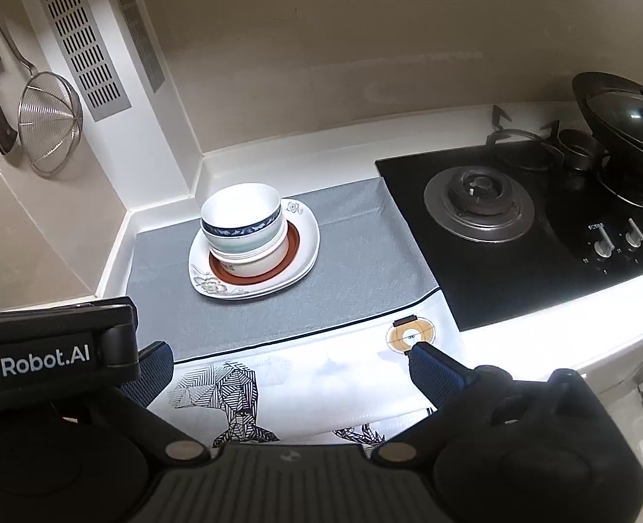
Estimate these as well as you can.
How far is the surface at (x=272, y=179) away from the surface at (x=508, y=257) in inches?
About 19.1 in.
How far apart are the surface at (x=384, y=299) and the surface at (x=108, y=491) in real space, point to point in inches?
Approximately 18.9 in.
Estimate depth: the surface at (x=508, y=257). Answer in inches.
It's about 20.3 in away.
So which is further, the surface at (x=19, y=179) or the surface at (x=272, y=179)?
Probably the surface at (x=272, y=179).
